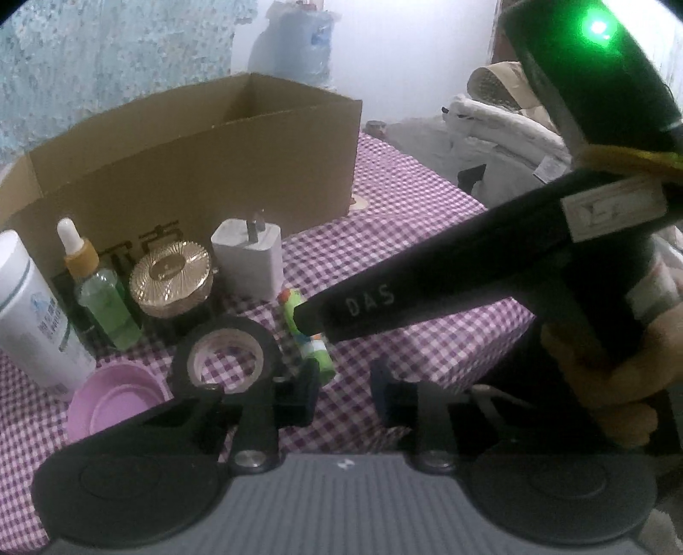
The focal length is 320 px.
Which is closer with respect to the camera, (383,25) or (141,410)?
(141,410)

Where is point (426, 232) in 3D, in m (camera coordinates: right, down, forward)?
(0.076, -0.056, 0.284)

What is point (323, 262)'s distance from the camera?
0.810ft

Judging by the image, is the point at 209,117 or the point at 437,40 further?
the point at 437,40

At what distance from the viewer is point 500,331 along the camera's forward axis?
0.22 m

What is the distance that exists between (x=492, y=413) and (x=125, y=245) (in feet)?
0.70

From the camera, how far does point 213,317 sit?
201mm

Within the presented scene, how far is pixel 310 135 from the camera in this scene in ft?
0.69

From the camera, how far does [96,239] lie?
152 mm

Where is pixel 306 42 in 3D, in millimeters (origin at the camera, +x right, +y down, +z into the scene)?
(-160, -1075, 1049)

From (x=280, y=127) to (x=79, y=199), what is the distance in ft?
0.45

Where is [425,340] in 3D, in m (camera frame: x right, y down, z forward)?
(0.054, 0.031, 0.206)

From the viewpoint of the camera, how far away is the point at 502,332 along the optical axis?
0.22m

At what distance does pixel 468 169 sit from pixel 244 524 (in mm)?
771

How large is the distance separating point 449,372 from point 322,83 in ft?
4.83

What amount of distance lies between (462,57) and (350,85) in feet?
3.84

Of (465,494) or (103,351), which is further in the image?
(103,351)

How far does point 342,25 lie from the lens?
1.25 m

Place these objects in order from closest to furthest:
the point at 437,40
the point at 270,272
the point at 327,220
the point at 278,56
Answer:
the point at 270,272
the point at 327,220
the point at 278,56
the point at 437,40

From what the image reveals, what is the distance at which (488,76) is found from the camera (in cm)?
58.7

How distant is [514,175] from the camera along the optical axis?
1.916 feet

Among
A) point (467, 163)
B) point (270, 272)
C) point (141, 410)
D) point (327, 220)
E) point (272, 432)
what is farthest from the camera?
point (467, 163)

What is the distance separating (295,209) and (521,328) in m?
0.21
